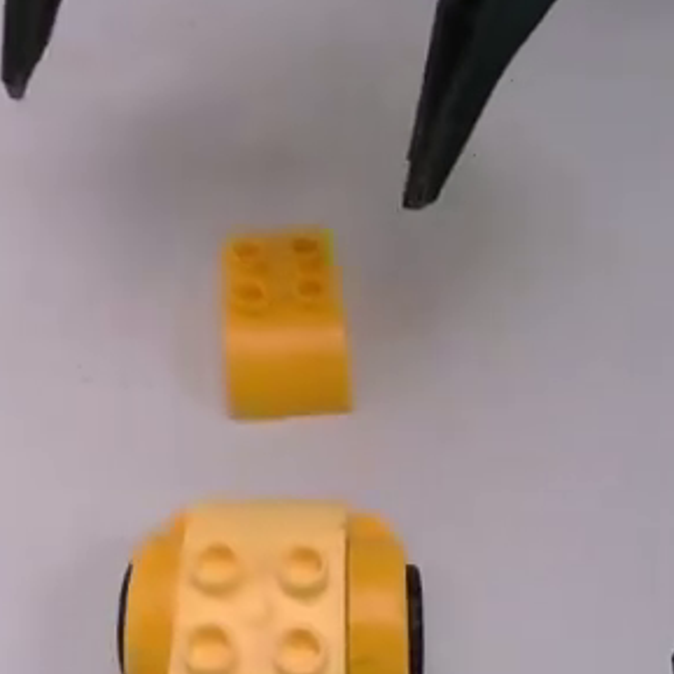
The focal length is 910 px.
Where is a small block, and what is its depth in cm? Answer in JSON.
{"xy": [288, 325], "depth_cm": 23.5}
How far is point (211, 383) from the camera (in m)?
0.25
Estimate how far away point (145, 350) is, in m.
0.26
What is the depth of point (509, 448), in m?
0.23
